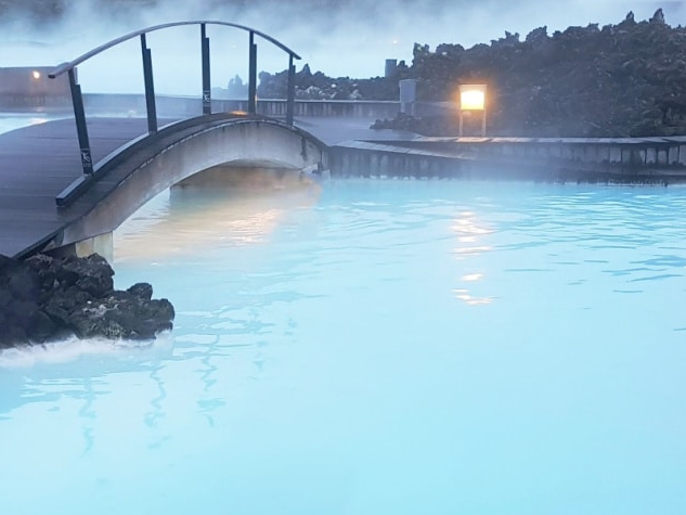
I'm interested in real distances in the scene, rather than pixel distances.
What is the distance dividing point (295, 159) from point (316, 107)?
10.2 meters

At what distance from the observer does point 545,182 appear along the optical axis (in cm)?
1875

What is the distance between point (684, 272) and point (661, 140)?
698 centimetres

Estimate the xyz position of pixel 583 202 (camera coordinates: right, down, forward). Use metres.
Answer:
(3.01, -0.68, 17.31)

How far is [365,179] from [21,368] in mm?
10606

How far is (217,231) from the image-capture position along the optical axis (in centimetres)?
1436

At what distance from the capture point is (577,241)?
46.6ft

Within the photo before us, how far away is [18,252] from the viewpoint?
9453mm

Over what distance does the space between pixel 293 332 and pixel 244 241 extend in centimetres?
410

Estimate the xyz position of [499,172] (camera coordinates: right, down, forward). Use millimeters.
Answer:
(2136, -1153, 18940)

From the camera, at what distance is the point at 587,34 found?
2515 cm

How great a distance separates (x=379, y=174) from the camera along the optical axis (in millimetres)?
18517

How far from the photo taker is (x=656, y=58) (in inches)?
911

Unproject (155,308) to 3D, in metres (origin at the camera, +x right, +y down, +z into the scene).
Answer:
(-1.30, 0.35, 9.33)

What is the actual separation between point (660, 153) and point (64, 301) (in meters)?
11.6

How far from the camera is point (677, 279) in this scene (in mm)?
12134

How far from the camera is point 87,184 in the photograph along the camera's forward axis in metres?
10.9
